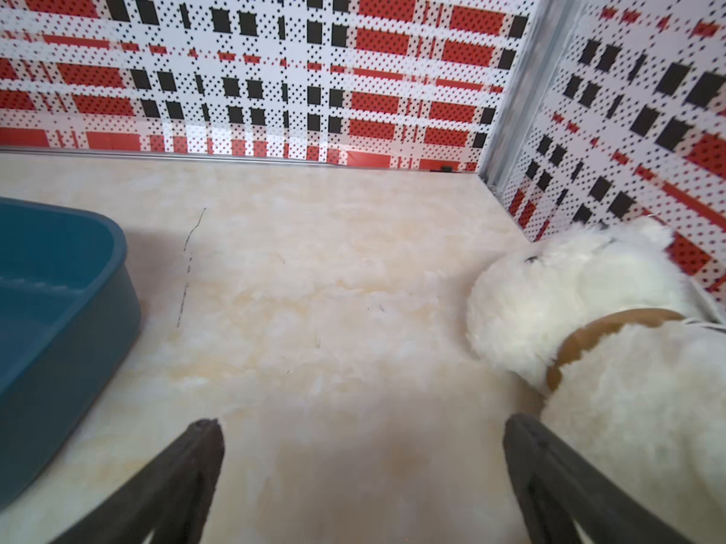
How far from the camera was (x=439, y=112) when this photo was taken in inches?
17.81

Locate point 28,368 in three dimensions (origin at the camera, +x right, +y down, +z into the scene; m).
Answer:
(-0.141, 0.038, 0.127)

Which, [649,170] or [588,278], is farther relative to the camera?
[649,170]

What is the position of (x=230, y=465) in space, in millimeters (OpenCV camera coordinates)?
(-73, 99, 169)

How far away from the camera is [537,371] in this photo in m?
0.19

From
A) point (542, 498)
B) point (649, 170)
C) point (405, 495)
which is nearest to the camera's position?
point (542, 498)

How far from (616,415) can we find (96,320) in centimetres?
25.5

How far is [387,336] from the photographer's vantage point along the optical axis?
241 mm

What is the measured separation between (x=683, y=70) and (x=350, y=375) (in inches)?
14.50

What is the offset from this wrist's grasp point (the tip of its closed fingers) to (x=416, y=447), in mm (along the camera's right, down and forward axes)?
(32, 50, 91)

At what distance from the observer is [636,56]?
299mm

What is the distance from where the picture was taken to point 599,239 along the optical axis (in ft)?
0.59

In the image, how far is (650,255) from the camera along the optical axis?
0.563 feet

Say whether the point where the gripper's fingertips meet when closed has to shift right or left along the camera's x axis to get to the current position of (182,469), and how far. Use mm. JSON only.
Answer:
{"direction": "left", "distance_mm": 47}

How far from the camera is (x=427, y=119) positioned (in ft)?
1.50

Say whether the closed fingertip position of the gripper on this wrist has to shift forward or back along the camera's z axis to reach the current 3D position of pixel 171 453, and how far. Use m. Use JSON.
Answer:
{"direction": "back", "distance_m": 0.017}

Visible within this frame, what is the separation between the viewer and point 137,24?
353 mm

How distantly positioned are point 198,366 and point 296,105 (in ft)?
1.19

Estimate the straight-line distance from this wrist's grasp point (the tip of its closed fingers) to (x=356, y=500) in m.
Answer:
0.10

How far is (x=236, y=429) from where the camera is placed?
0.594 ft

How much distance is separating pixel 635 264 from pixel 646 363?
6.1cm

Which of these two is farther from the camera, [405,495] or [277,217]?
[277,217]

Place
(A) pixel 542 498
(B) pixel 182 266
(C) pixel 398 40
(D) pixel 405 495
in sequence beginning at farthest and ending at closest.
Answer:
1. (C) pixel 398 40
2. (B) pixel 182 266
3. (D) pixel 405 495
4. (A) pixel 542 498

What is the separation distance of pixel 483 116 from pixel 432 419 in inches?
16.83

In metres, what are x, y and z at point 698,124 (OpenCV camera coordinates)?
(0.278, -0.114, 0.253)

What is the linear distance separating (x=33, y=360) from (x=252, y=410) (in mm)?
105

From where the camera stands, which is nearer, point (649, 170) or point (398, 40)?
point (649, 170)
